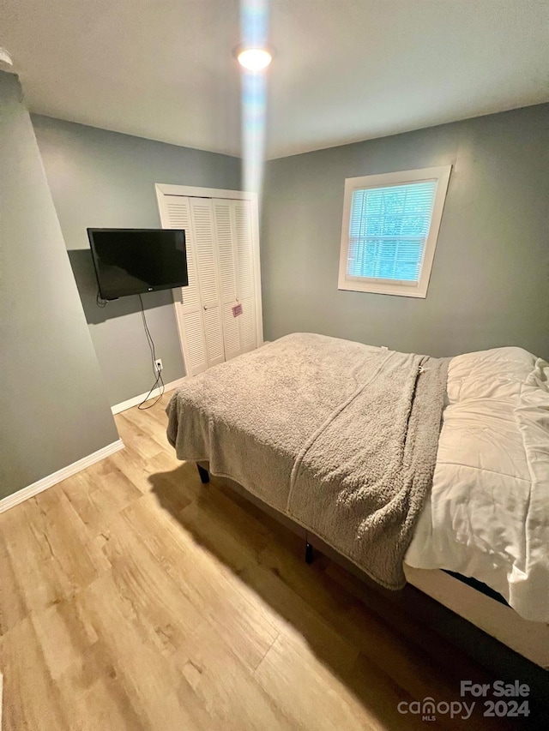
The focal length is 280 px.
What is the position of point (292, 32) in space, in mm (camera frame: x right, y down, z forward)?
(78, -1404, 1165)

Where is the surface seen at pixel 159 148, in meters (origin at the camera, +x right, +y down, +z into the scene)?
(-1.03, -1.94, 2.47)

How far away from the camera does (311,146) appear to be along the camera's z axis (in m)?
2.70

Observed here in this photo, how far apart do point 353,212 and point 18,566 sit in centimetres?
365

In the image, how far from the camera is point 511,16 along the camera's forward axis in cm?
108

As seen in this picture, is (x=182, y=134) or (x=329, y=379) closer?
(x=329, y=379)

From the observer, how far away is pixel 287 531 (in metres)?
1.61

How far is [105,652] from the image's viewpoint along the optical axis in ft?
3.77

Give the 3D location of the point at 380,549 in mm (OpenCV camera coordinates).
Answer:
(384, 668, 1000)

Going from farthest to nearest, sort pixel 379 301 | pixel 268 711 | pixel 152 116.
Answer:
1. pixel 379 301
2. pixel 152 116
3. pixel 268 711

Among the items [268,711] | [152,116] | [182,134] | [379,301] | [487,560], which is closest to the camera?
[487,560]

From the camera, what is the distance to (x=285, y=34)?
3.86 ft

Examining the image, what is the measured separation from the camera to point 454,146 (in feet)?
7.11

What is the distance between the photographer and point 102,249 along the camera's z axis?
2.11m

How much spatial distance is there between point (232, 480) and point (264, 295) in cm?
276

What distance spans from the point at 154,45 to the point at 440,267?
2431 mm

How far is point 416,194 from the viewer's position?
2.44 metres

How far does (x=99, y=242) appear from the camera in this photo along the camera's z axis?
6.84ft

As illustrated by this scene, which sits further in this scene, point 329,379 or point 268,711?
point 329,379

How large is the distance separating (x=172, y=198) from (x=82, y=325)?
5.17ft

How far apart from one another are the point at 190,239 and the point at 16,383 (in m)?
1.97

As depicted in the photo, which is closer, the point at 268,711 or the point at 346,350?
the point at 268,711

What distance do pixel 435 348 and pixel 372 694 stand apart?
97.5 inches
